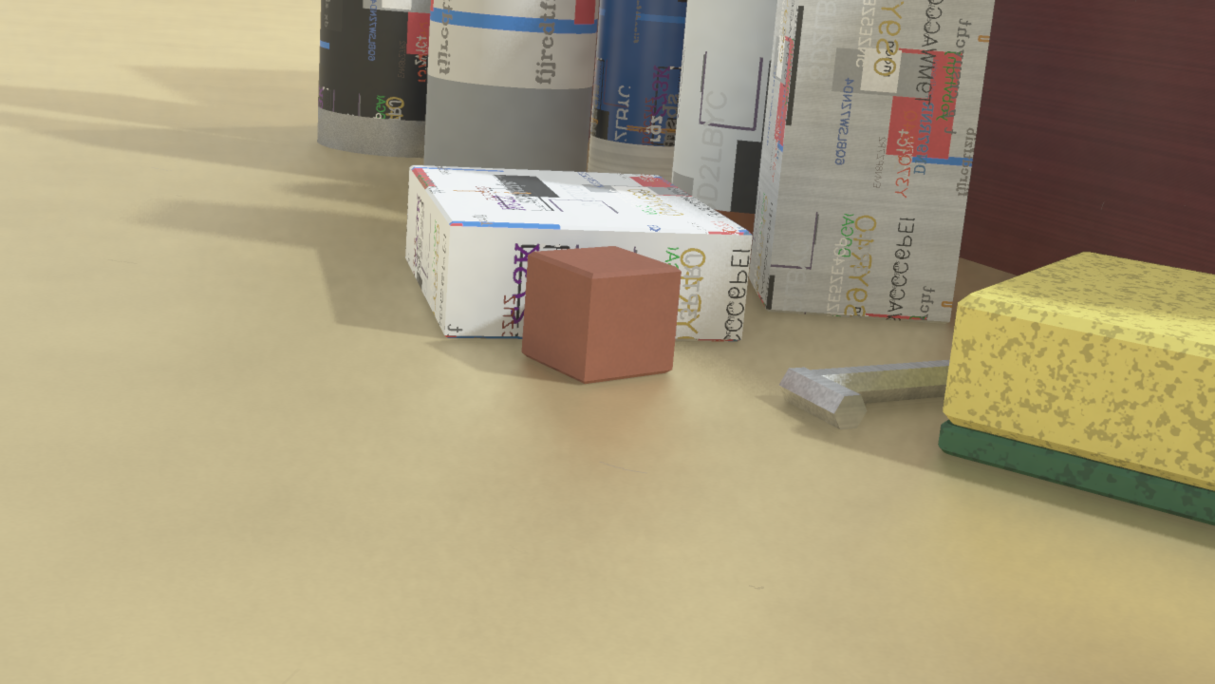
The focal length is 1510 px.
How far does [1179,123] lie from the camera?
1.371ft

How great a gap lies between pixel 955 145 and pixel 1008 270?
9.9 cm

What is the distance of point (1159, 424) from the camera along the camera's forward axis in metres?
0.270

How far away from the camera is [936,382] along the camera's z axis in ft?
1.085

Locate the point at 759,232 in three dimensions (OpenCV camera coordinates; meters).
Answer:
(0.042, -0.031, 0.421)

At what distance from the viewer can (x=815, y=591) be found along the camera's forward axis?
0.227 meters

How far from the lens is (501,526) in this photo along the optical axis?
0.795 ft

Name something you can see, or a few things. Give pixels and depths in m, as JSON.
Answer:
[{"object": "block", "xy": [600, 313], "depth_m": 0.320}]

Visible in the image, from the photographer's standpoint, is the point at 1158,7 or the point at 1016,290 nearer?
the point at 1016,290

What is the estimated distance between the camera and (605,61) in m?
0.596

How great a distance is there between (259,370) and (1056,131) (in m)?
0.262

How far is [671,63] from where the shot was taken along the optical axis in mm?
586

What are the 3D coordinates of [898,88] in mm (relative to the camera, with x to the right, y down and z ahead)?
(74, -65, 386)

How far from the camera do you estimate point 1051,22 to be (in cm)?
45.7

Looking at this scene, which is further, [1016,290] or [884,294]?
[884,294]

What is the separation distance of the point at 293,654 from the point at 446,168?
0.240m

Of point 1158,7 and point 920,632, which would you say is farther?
point 1158,7

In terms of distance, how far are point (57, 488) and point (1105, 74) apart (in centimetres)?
32.1
